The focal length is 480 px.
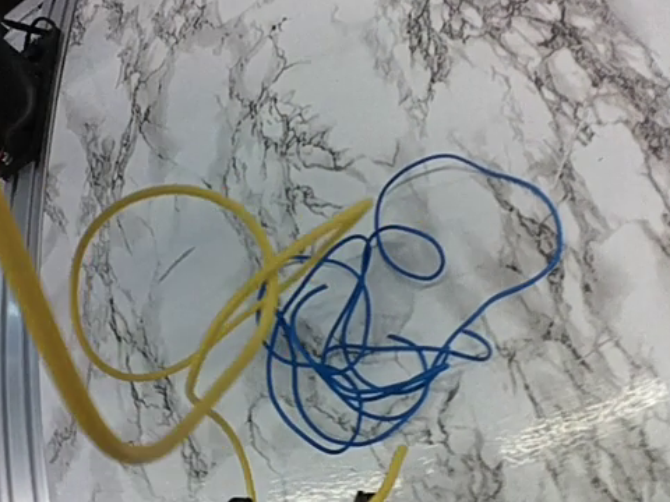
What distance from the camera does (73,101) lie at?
373 mm

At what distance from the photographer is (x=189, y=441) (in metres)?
0.22

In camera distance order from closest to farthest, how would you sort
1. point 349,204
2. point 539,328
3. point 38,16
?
1. point 539,328
2. point 349,204
3. point 38,16

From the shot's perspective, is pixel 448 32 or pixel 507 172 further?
pixel 448 32

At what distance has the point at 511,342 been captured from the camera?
200 millimetres

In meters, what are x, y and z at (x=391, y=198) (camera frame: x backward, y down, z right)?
(-0.243, -0.027, 0.029)

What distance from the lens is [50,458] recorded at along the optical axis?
24.4 cm

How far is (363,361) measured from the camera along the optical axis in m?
0.22

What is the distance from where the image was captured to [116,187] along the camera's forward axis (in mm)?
308

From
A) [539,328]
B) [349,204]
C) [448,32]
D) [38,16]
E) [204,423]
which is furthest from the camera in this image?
[38,16]

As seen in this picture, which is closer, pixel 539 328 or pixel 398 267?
pixel 539 328

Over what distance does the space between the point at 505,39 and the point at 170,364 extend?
271 millimetres

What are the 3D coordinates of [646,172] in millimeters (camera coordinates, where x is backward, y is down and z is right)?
(-209, -41, 159)

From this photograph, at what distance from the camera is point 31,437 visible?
25.5 centimetres

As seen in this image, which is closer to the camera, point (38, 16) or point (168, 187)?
point (168, 187)

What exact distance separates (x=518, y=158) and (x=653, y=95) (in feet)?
0.31

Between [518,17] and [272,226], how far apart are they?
202 millimetres

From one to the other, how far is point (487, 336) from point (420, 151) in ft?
0.34

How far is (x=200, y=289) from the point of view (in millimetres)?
256

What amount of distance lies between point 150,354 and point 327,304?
0.11 metres

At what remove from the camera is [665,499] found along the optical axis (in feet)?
0.50

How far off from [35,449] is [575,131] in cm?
37.4

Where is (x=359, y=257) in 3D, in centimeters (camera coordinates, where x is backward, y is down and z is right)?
(-23.6, 0.3, 1.2)
